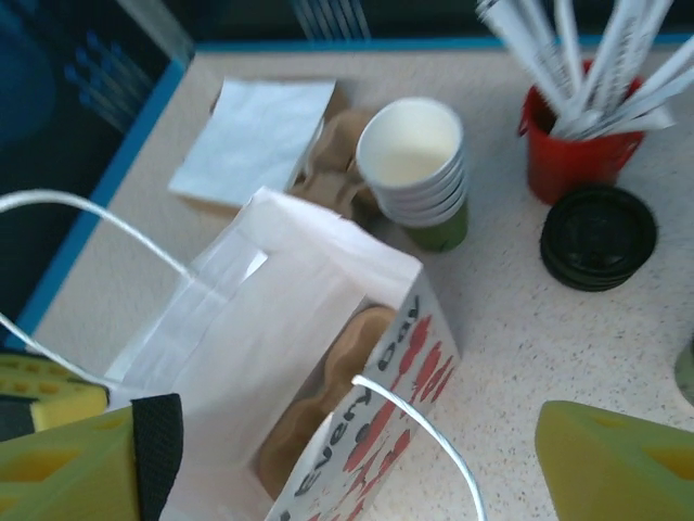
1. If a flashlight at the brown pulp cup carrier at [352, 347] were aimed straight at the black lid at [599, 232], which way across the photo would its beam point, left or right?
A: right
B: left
A
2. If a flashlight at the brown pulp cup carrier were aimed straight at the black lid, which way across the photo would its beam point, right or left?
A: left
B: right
B
